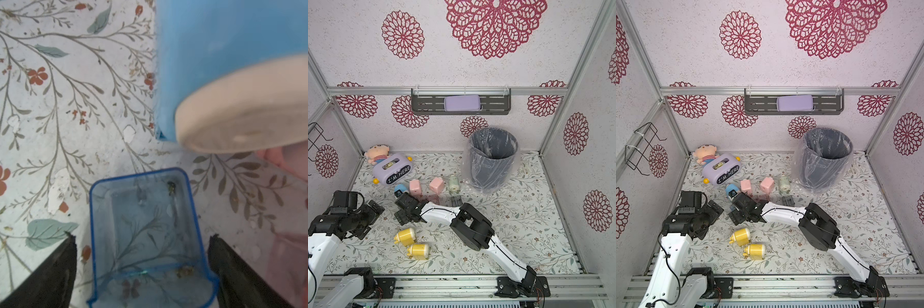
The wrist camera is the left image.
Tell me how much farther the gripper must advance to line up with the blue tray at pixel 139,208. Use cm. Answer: Still 2.0 cm.
